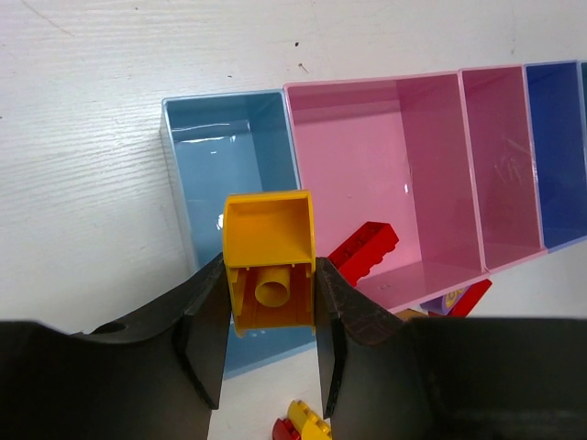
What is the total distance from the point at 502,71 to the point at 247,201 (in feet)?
0.94

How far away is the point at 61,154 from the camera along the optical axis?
0.24m

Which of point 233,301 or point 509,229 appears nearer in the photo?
point 233,301

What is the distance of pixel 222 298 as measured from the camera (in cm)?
11.7

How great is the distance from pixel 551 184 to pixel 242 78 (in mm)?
331

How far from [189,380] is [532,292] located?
466 mm

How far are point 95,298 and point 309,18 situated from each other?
282mm

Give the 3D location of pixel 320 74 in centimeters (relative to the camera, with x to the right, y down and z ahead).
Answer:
(3.0, -13.0, 31.4)

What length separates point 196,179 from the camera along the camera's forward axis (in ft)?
0.90

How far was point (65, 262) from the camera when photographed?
0.808ft

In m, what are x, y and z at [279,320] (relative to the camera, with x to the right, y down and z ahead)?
(-0.003, 0.040, 0.150)

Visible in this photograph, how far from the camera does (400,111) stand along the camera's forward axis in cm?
34.1

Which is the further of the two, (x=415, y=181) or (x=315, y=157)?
(x=415, y=181)

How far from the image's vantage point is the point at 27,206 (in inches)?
9.33

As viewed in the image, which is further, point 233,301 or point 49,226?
point 49,226

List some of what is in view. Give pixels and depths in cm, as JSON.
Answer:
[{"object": "wide pink bin", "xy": [404, 165], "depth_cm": 34.6}, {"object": "empty light blue bin", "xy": [197, 147], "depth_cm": 27.3}, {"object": "yellow-orange lego", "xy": [269, 261], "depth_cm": 13.4}, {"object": "red lego", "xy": [363, 249], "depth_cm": 29.3}]

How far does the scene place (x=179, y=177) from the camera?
20.6cm

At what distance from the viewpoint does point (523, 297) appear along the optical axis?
16.41 inches
